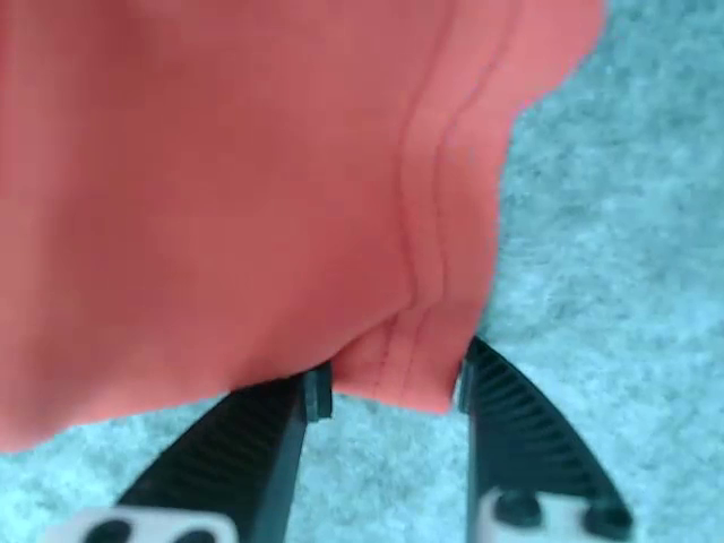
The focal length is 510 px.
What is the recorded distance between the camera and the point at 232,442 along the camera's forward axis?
3.72 inches

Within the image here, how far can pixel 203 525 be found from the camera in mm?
73

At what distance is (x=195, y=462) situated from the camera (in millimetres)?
90

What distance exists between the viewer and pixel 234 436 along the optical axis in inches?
3.78

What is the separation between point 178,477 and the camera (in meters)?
0.086

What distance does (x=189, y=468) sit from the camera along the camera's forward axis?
8.8cm
